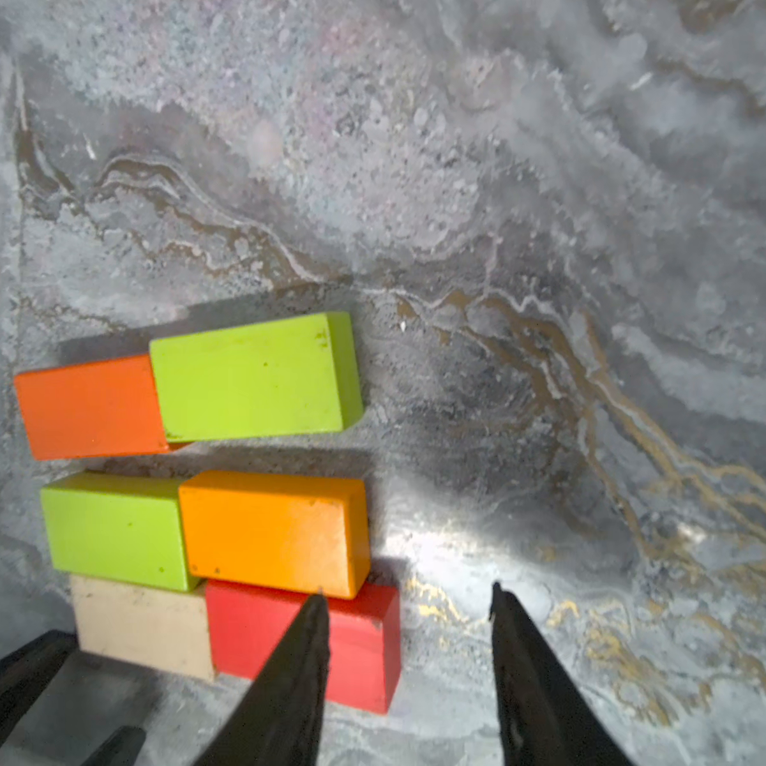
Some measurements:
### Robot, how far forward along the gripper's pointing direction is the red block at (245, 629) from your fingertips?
roughly 0.023 m

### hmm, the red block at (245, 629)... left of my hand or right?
left

